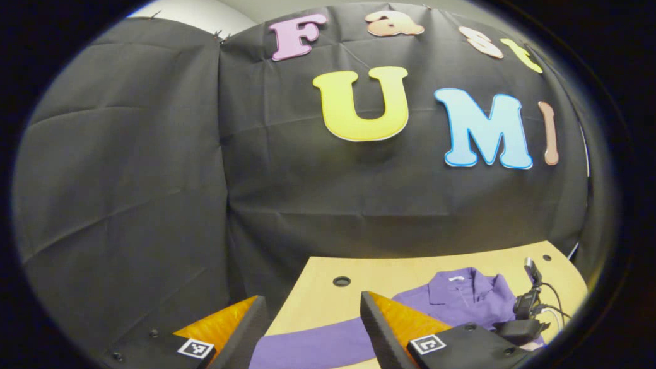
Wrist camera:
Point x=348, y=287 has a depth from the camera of 56.6 centimetres.
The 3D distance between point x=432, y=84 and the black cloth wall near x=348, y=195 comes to 61.1 centimetres.
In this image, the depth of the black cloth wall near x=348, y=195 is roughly 75.0 centimetres.
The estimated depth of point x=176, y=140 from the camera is 65.0 centimetres.
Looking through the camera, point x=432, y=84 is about 61.7 centimetres away.
